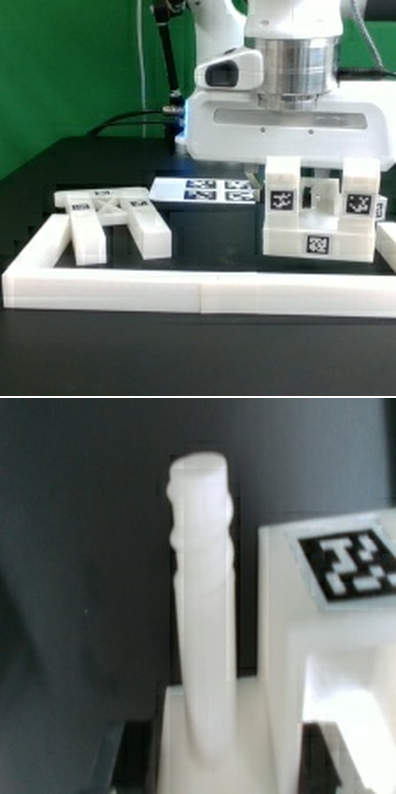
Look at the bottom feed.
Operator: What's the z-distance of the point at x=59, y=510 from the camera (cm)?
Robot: 13.6 cm.
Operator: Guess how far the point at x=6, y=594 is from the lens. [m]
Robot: 0.140 m.
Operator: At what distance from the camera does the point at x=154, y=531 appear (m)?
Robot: 0.138 m.
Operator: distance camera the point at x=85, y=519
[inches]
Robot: 5.4 in.
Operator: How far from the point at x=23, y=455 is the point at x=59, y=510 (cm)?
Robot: 2.1 cm.
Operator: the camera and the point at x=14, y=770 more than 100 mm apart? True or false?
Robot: True.
